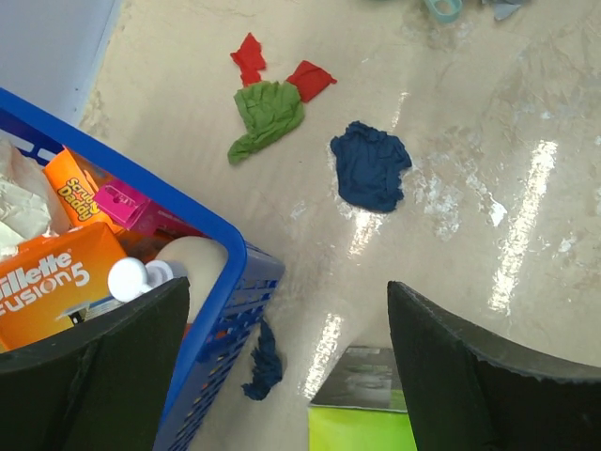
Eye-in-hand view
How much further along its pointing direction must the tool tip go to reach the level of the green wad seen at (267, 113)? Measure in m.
Around 0.313 meters to go.

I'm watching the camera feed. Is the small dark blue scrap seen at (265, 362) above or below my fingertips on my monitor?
The small dark blue scrap seen at (265, 362) appears below the fingertips in the image.

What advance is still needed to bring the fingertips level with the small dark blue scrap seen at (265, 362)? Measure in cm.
7.6 centimeters forward.

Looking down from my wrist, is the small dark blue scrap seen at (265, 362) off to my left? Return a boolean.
True

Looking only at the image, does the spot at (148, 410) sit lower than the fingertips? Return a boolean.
True.

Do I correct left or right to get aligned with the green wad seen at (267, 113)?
Left, I think.

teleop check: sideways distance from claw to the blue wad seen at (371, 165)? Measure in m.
Maybe 0.080 meters right.

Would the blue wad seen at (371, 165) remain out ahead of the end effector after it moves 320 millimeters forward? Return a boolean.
False

